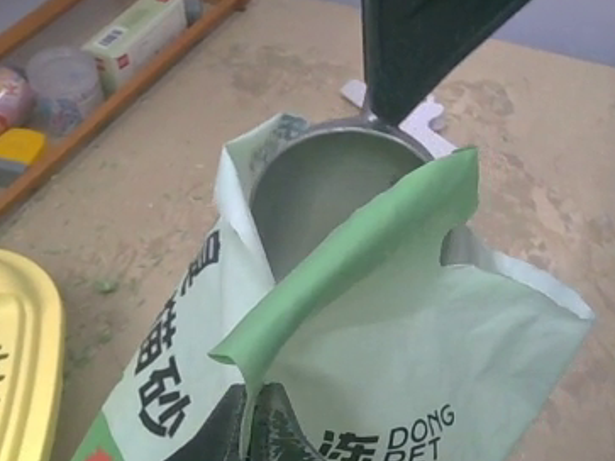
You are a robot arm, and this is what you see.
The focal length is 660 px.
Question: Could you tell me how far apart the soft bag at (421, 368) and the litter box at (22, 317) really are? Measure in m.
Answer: 0.255 m

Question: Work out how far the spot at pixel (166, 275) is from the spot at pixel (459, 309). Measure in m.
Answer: 0.336 m

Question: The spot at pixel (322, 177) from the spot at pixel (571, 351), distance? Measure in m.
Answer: 0.105 m

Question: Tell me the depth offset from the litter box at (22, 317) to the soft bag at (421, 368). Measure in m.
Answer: -0.171 m

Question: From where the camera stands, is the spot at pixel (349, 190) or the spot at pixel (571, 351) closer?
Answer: the spot at pixel (571, 351)

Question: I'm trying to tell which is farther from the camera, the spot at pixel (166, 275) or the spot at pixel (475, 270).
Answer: the spot at pixel (166, 275)

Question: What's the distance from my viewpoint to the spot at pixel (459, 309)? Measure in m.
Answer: 0.195 m

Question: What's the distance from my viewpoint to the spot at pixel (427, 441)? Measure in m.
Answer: 0.183 m

